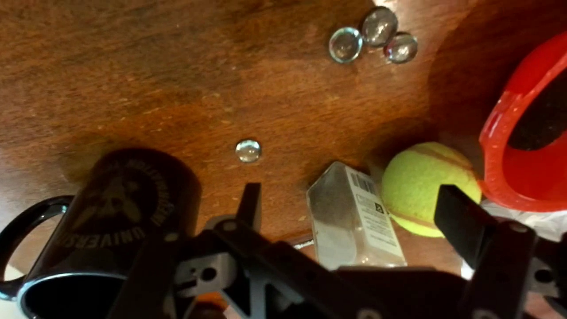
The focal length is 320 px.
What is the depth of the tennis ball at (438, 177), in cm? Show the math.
Physical size ≈ 6.1 cm
Edge pixels: (394, 220), (463, 155)
Size in the image = √((463 − 394)² + (220 − 155)²) = 95 px
Depth = focal length × physical size / size in the image = 320 × 6.1 / 95 = 20.5 cm
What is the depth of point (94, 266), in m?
0.155
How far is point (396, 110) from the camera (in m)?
0.222
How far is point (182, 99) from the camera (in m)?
0.205
